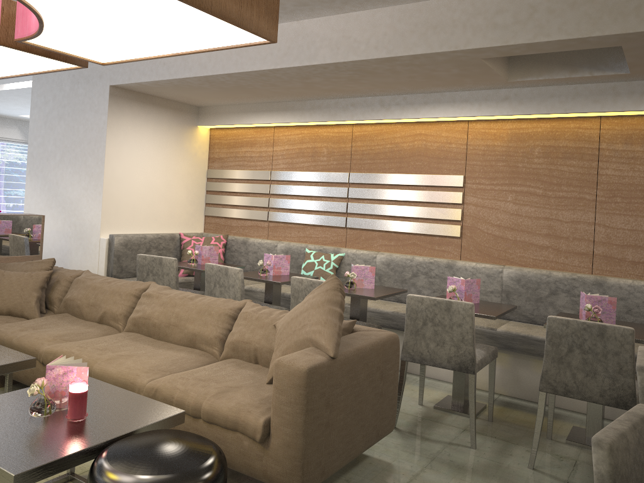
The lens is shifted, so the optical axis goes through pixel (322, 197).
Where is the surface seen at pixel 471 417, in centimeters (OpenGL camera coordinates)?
(79, -116, -294)

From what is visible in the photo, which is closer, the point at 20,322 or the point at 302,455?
the point at 302,455

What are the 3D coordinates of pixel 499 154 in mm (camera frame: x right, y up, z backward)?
(1393, 340, -4360)

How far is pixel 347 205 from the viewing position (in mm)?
5080

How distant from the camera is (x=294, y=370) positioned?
2122 millimetres

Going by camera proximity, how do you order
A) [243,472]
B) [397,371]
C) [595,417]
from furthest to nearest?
[595,417], [397,371], [243,472]

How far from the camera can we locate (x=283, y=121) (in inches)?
208

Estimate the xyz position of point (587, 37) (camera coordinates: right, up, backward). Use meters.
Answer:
(1.38, 0.83, -2.88)

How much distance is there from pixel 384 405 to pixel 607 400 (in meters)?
1.03

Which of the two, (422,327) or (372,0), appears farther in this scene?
(372,0)

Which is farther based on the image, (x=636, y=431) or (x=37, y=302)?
(x=37, y=302)

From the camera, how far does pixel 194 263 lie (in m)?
4.68

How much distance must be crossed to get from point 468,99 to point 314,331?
2.63 metres

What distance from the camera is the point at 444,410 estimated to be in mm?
3436

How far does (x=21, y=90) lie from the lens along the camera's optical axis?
24.2 ft

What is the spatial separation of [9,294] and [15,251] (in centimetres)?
85

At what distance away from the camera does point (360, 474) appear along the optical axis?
2569 mm

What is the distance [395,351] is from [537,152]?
225cm

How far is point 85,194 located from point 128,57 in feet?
8.90

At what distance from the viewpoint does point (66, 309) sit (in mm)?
3674

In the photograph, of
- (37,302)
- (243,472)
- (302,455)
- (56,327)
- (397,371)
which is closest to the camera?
(302,455)

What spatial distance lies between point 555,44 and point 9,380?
3273 mm

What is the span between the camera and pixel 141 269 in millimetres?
4317
